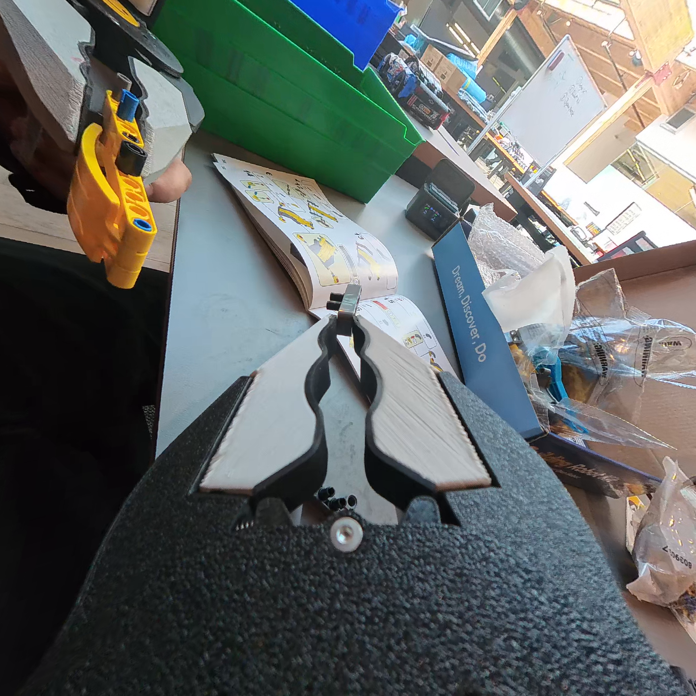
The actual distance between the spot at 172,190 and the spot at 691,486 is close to 51.9 cm.
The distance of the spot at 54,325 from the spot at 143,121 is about 21.4 cm.
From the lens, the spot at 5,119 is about 16.2 cm away.
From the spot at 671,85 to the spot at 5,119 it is 786.7 cm.
